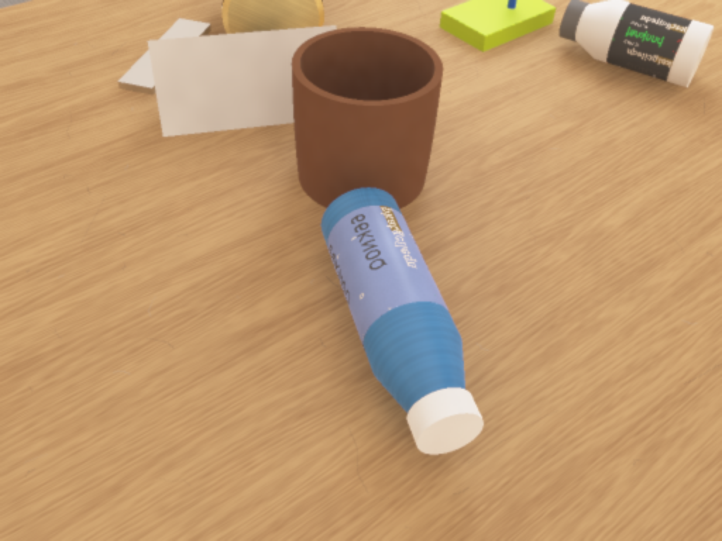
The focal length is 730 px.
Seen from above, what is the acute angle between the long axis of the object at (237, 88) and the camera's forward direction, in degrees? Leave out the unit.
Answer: 74
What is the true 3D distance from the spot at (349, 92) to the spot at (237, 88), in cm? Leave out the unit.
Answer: 7.8
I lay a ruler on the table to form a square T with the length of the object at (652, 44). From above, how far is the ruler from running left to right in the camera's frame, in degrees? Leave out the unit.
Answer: 61
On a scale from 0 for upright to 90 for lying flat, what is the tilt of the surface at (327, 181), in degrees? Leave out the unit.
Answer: 3
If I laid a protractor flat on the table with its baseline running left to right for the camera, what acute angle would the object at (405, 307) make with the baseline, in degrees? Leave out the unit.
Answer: 74
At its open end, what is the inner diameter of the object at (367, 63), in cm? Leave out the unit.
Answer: 7.6
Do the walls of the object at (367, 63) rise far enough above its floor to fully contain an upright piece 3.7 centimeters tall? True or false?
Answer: True.
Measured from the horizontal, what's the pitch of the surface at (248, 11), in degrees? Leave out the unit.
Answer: 90
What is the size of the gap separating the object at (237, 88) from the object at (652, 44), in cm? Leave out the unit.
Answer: 18.9
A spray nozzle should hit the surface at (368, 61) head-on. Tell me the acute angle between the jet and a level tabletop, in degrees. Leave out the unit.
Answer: 0
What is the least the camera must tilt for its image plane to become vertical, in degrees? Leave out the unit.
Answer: 45
